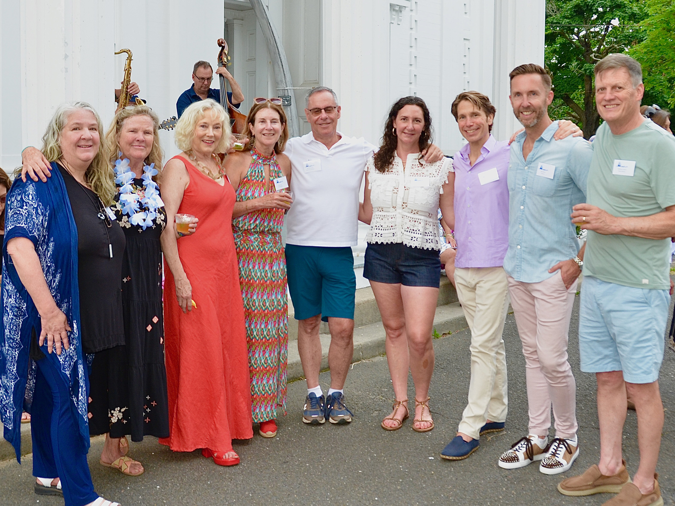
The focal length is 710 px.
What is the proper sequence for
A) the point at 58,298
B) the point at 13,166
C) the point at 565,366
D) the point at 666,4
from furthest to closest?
the point at 666,4 → the point at 13,166 → the point at 565,366 → the point at 58,298

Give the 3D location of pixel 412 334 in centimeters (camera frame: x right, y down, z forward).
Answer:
(47, 51, 445)

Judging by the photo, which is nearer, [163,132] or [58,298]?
[58,298]

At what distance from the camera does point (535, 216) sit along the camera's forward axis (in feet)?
12.3

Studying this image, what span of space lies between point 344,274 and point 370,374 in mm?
1445

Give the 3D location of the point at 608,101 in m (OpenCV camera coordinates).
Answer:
(1.24, -0.69, 3.22)

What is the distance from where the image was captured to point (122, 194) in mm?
3622

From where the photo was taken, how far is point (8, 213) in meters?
3.13

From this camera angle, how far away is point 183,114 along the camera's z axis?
4.12 metres

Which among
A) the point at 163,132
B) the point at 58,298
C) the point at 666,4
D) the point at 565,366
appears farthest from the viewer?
the point at 666,4

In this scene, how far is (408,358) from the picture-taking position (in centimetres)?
470

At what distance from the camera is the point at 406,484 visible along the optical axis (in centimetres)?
376

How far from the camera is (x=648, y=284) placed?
10.7 feet

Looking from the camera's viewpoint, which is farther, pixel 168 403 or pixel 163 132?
pixel 163 132

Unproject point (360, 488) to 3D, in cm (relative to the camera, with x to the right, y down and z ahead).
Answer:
(12, 124, 372)

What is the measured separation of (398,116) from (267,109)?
81cm

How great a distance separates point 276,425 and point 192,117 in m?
2.03

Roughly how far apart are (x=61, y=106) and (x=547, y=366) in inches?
110

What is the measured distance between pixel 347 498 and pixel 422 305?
131 cm

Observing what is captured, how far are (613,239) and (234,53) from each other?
692 centimetres

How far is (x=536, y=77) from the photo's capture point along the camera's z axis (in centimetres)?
370

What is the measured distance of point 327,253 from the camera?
15.1 ft
